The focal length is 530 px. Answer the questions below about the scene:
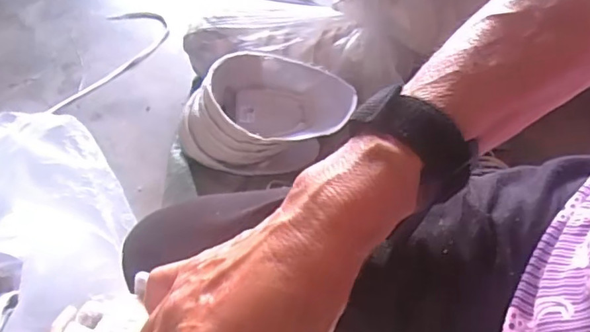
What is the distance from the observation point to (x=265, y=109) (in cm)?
82.0

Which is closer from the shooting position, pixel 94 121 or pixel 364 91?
pixel 364 91

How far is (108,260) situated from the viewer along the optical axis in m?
0.48

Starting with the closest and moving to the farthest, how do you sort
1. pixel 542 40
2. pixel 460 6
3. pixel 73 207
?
pixel 542 40
pixel 73 207
pixel 460 6

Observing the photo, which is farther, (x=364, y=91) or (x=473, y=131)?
(x=364, y=91)

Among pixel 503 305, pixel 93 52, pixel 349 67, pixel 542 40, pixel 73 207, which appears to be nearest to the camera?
pixel 542 40

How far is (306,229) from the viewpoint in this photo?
0.22m

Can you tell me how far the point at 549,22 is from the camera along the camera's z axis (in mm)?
231

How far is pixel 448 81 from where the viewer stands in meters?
0.23

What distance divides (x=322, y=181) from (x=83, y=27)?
102.5 centimetres

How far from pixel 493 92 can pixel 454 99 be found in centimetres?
1.9

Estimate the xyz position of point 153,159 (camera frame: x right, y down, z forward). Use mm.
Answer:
(-239, -12, 893)

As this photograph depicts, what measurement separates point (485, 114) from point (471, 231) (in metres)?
0.11

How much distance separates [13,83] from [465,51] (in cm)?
99.2

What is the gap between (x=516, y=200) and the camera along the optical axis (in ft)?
1.09

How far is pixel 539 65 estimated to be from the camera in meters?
0.23

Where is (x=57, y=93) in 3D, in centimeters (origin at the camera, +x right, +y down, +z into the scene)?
(-45.0, -13.7, 99.9)

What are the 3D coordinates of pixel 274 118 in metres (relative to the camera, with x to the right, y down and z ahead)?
(-0.032, -0.073, 0.817)

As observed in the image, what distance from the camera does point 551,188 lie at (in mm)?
339

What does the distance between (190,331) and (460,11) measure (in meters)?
0.68

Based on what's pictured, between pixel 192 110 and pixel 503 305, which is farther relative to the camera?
pixel 192 110

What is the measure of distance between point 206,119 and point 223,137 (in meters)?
0.04

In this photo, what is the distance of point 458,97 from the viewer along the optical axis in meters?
0.23
